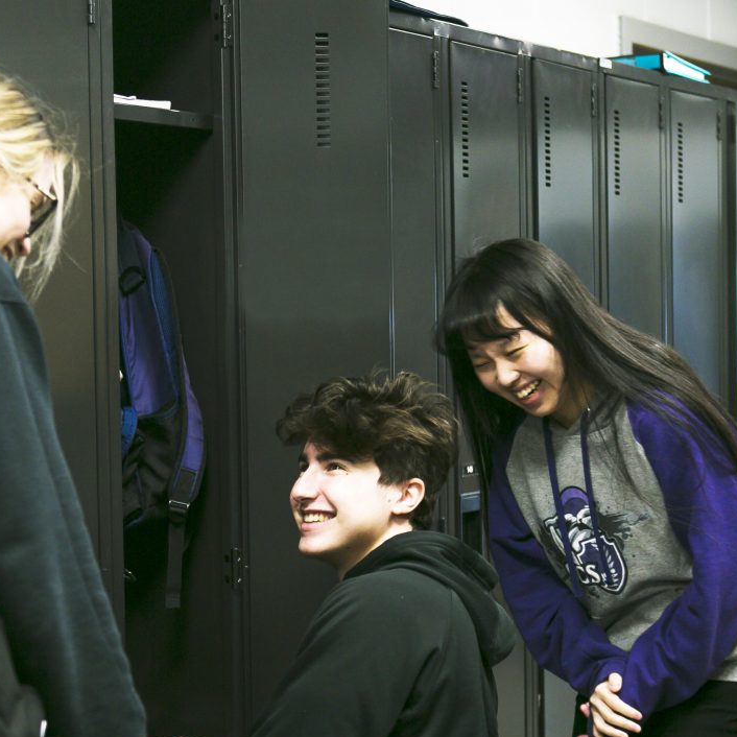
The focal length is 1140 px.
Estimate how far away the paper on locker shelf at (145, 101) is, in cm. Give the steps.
Edges: (113, 98), (171, 105)
True size ≈ 10.7 cm
Apparent size = √((171 - 113)² + (105 - 98)²) = 58 px
Distance from the camera = focal length · true size / apparent size = 1140 · 10.7 / 58 = 210.3 cm
